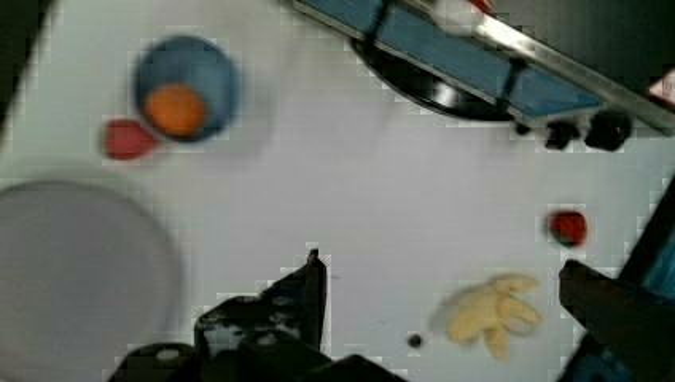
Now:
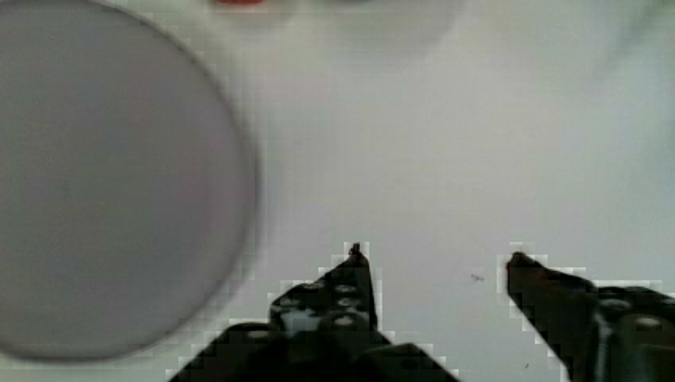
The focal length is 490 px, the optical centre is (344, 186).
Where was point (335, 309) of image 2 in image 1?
on the gripper
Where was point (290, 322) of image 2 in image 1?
on the gripper
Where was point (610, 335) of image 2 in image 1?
on the gripper
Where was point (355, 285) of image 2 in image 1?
on the gripper
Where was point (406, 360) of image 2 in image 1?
on the gripper
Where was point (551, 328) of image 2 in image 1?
on the gripper
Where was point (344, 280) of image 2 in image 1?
on the gripper
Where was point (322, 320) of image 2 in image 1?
on the gripper
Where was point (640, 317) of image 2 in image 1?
on the gripper
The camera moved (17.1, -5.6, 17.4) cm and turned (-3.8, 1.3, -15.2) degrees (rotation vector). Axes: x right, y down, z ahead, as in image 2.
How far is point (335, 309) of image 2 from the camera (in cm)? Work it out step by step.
Same point in image 1: it moves with the camera, so can't triangulate
Estimated depth ≈ 11.9 cm
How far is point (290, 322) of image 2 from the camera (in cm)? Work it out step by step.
Same point in image 1: it moves with the camera, so can't triangulate
Estimated depth ≈ 11.5 cm
